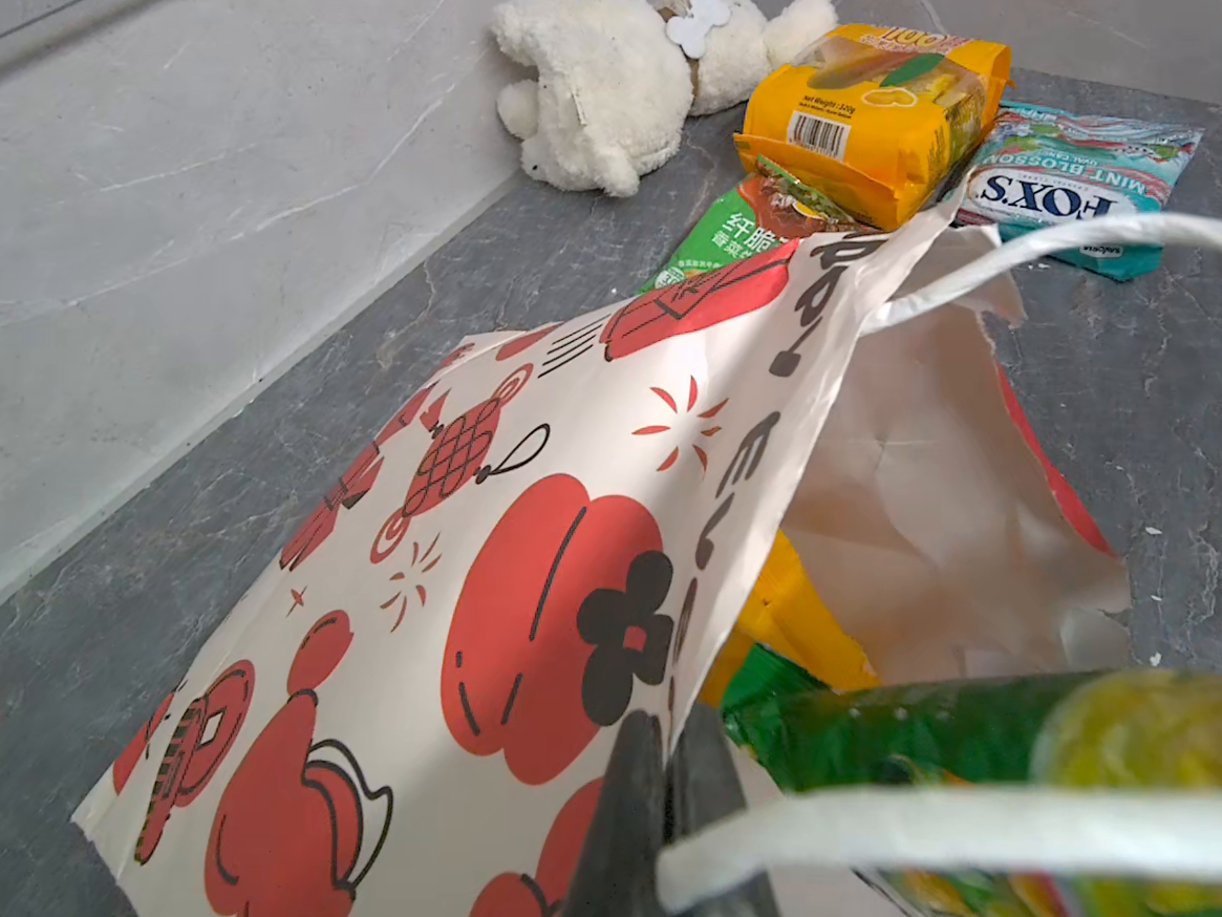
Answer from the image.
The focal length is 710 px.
(1) Does the teal packet located at <1060, 168> have to move left or right to be centred horizontally in the picture?
Solution: left
(2) The plush toy is staying where it is; to get the paper bag located at <340, 811> there, must it go farther from the camera or closer to it?
Solution: farther
(3) Is the 0.2 m finger gap too small to fit the yellow packet located at <872, 115>? Reply YES or NO.
Solution: NO
